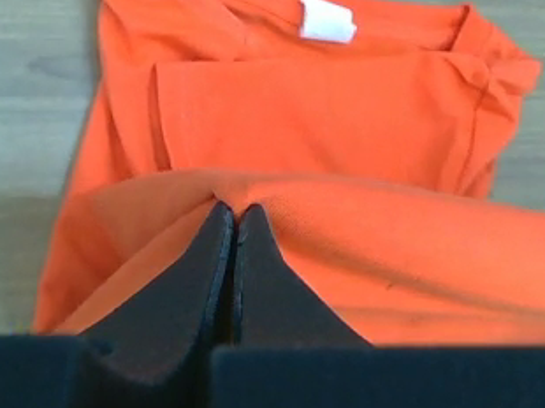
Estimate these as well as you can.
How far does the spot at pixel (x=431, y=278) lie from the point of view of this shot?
Roughly 18.5 centimeters from the viewpoint.

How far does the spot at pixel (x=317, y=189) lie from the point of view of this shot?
Roughly 15.4 centimeters from the viewpoint.

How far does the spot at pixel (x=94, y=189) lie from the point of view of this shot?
Roughly 29.7 centimeters from the viewpoint.

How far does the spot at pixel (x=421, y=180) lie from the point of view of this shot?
Roughly 38.1 centimeters from the viewpoint.

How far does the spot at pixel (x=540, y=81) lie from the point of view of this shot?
Roughly 43.2 centimeters from the viewpoint.

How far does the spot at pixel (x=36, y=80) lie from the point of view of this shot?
Roughly 30.1 centimeters from the viewpoint.

